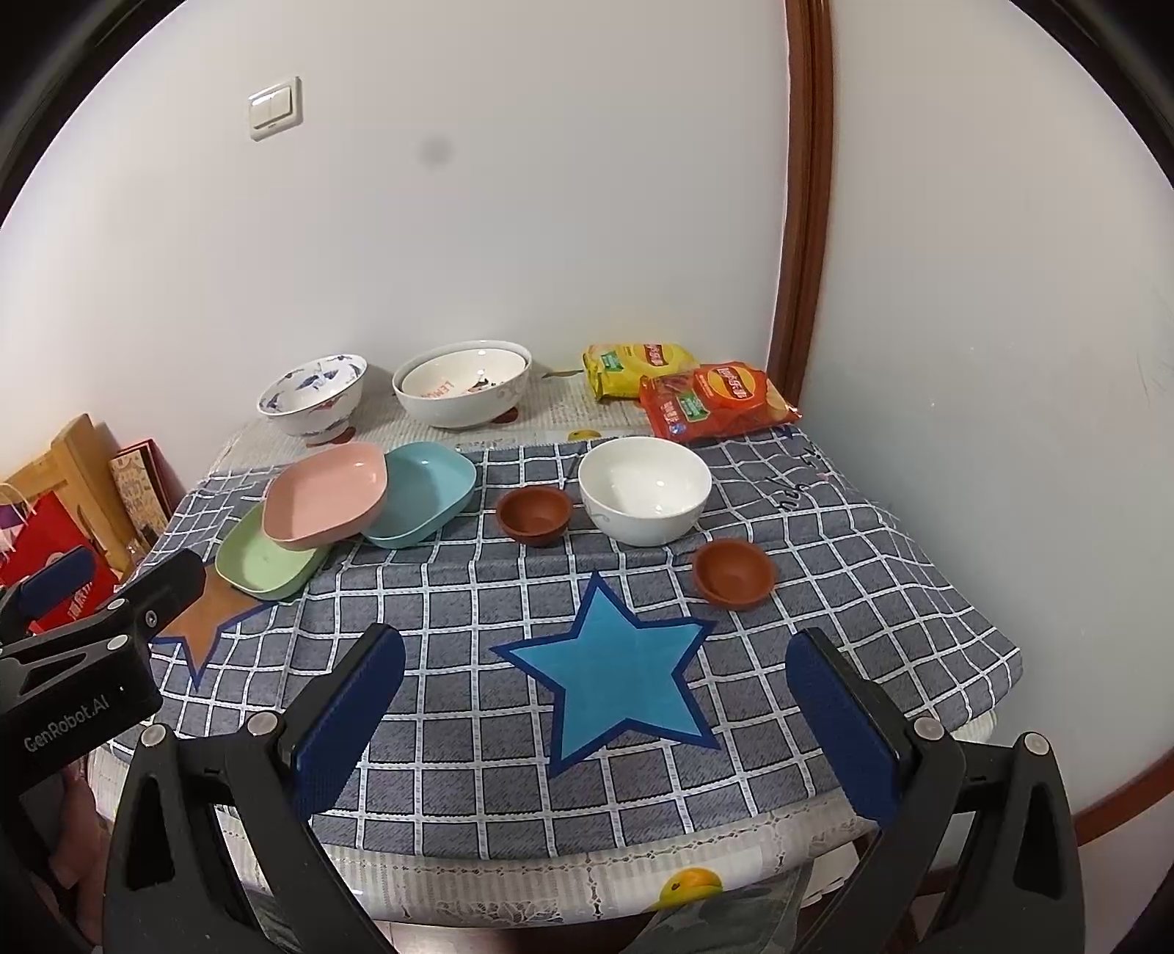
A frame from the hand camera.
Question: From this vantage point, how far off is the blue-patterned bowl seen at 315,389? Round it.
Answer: 62 cm

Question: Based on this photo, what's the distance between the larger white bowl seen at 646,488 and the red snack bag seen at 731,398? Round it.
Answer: 18 cm

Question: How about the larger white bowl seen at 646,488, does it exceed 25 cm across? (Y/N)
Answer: N

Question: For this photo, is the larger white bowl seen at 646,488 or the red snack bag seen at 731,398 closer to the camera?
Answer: the larger white bowl

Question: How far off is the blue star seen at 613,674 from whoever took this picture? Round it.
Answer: 32 cm

